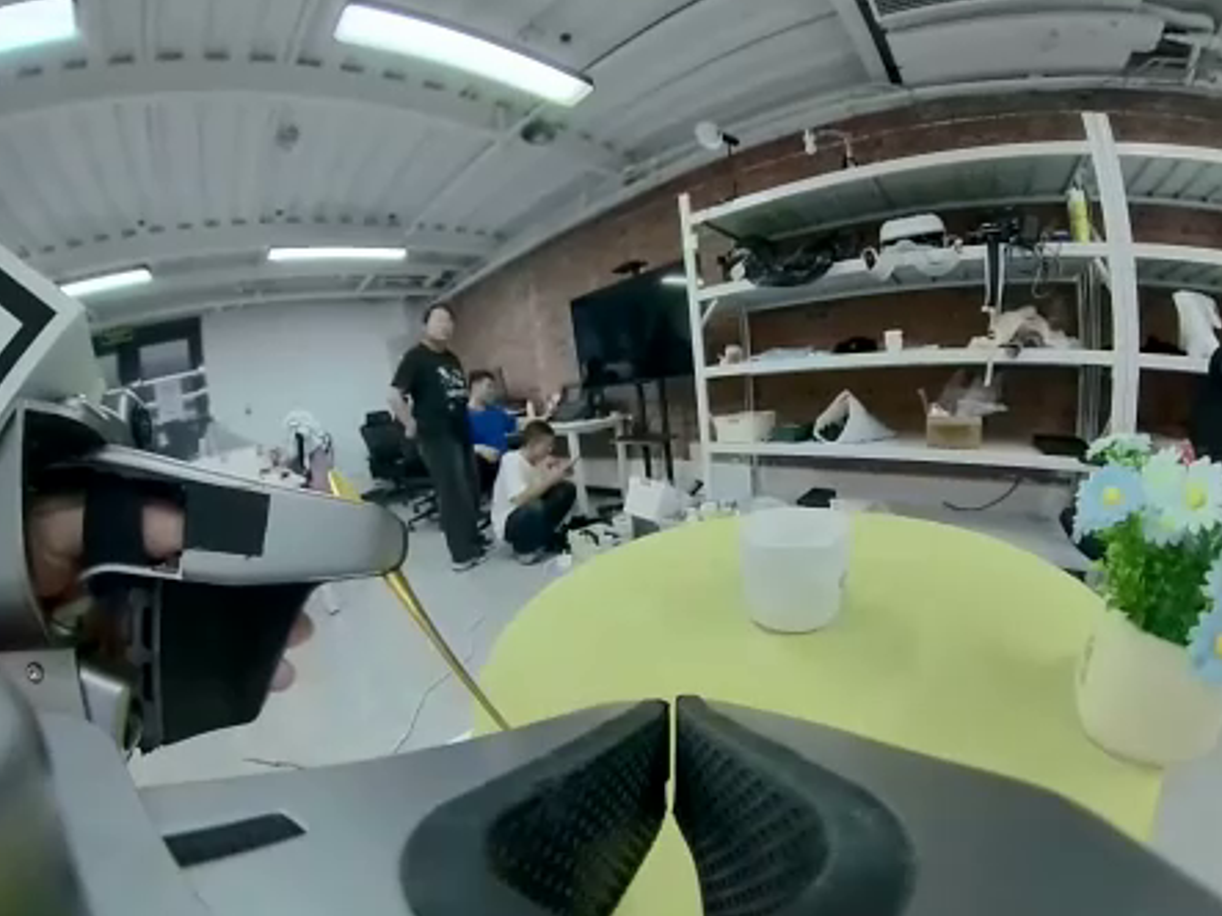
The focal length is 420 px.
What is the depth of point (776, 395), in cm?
286.0
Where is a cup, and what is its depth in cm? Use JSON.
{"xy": [793, 566], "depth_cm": 34.2}
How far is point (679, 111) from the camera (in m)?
2.514
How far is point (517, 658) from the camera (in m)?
0.376
